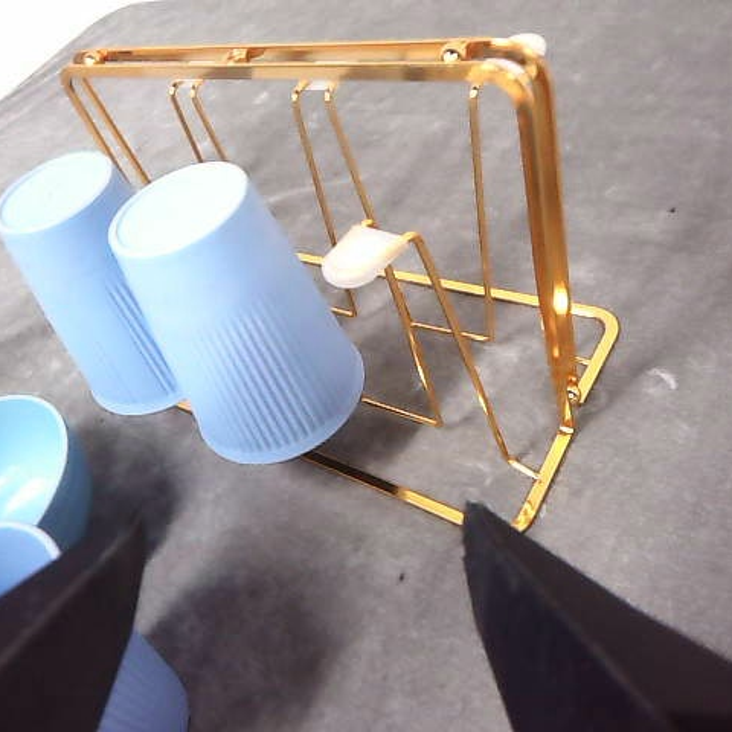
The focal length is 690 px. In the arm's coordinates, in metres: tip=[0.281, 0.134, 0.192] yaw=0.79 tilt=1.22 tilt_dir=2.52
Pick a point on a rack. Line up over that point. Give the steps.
Rack: at (546, 229)
Going straight down, the gripper lands: below the picture
Gap right in the picture ~ 0.066 m
Gap up in the picture ~ 0.125 m
Picture right, in the arm's axes = (cos(yaw), sin(yaw)) = (cos(0.79), sin(0.79)) = (0.704, 0.710)
Picture up, in the arm's axes = (-sin(yaw), cos(yaw)) = (-0.710, 0.704)
Move = gap right * picture right + gap up * picture up = 0.066 * (0.704, 0.710) + 0.125 * (-0.710, 0.704) = (-0.042, 0.135) m
Target = tip + move = (0.281, 0.134) + (-0.042, 0.135) = (0.239, 0.269) m
Length of the move = sqrt((-0.042)**2 + 0.135**2) = 0.141 m
Lined up before moving (within 0.02 m)? 0.141 >= 0.02, so no
